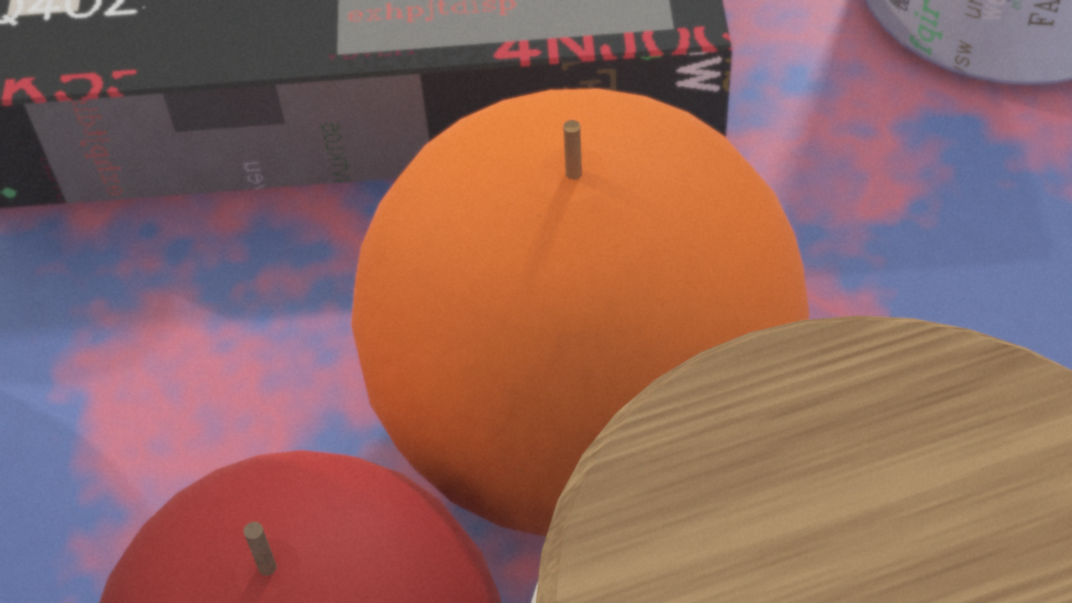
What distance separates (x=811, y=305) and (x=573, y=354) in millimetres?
92

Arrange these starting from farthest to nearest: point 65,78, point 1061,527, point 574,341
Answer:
point 65,78 > point 574,341 > point 1061,527

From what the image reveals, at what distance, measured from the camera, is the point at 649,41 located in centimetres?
30.5

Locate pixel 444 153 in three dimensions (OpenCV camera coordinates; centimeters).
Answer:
(-1.4, -2.3, 24.5)

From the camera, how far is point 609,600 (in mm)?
140

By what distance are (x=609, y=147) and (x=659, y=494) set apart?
100 mm

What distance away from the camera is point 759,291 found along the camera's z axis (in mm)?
235

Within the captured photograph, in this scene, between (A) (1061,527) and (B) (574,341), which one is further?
(B) (574,341)

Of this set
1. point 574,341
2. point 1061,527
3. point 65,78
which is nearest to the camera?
point 1061,527

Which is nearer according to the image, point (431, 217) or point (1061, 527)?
point (1061, 527)

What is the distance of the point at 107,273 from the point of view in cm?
31.6

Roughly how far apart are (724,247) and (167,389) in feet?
0.395

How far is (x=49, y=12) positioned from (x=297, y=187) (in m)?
0.060

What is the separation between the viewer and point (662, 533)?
0.144 metres

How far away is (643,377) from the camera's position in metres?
0.226

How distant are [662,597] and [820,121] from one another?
20.9cm

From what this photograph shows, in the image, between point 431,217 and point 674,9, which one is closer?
point 431,217

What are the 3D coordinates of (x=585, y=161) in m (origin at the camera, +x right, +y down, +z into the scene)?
(0.007, -0.021, 0.235)

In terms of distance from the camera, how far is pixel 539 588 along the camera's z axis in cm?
14.3

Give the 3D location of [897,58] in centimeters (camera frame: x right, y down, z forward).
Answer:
(7.9, -5.3, 34.3)

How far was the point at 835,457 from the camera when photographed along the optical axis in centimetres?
14.8

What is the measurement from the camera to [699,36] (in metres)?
0.305

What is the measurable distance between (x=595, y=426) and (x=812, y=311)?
88 millimetres
